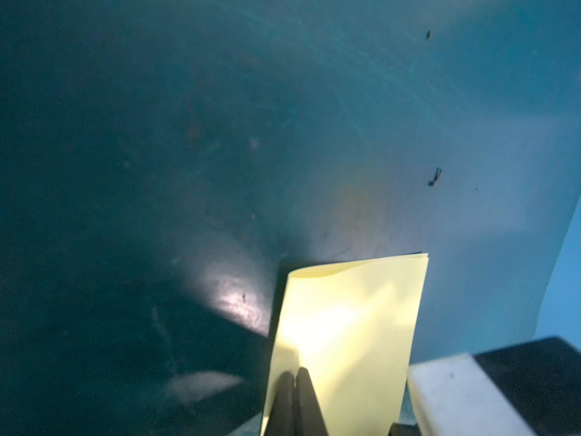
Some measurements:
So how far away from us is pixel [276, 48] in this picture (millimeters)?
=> about 66 millimeters
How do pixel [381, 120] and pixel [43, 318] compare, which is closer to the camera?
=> pixel [43, 318]
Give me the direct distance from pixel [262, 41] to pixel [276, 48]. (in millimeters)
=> about 4 millimeters
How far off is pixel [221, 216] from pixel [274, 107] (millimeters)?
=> about 32 millimeters
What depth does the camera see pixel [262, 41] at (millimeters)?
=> about 64 millimeters
